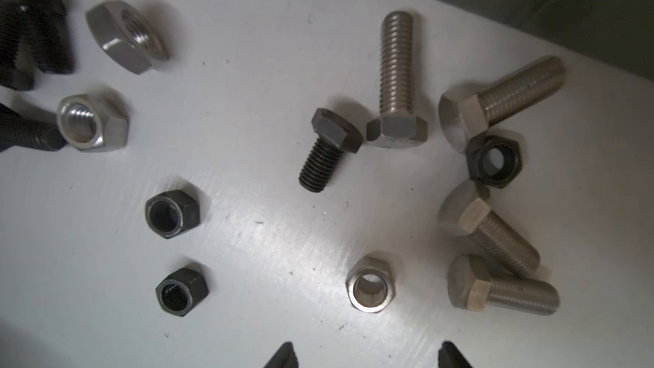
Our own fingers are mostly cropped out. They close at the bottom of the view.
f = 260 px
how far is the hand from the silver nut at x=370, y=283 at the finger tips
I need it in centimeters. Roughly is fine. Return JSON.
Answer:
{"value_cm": 5}
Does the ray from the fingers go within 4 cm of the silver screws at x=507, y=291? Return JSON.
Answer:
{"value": false}
